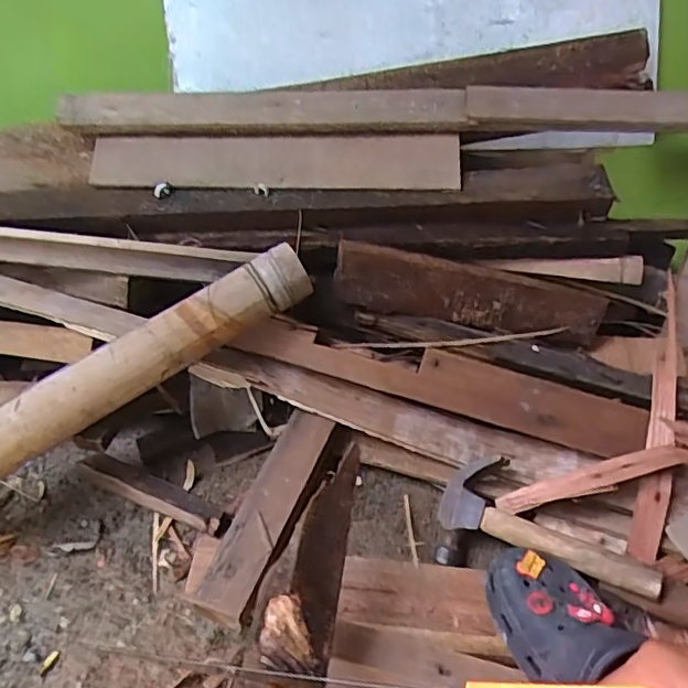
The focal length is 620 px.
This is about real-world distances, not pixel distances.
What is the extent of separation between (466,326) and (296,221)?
23.2 cm

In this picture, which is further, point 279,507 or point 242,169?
point 242,169

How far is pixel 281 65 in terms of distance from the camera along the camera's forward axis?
764mm

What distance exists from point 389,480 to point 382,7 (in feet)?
1.87

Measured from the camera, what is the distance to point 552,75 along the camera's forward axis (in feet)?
2.41

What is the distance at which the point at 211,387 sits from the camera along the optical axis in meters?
0.72

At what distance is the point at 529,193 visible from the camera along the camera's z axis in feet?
2.29

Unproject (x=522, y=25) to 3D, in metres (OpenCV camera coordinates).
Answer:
(0.214, -0.383, 0.741)

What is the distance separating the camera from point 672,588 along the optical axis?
0.56 meters

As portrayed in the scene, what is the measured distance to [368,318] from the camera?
708mm

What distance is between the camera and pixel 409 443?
2.282 ft

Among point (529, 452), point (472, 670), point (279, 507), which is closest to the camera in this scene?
point (472, 670)

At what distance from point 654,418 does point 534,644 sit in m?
0.29

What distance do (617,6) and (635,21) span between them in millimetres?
32

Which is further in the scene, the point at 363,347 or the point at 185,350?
the point at 363,347

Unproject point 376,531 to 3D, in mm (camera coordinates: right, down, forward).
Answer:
(36, 211, 690)

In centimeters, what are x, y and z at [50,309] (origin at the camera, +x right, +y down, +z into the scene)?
(-33.4, -4.0, 70.1)

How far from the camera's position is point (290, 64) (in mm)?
763

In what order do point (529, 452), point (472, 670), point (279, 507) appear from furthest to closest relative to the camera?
point (529, 452) → point (279, 507) → point (472, 670)

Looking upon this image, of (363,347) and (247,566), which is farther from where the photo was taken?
(363,347)

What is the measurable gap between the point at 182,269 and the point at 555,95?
48.0 cm

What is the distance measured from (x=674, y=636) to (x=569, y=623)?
0.16 m

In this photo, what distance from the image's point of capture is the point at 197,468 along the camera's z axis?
28.93 inches
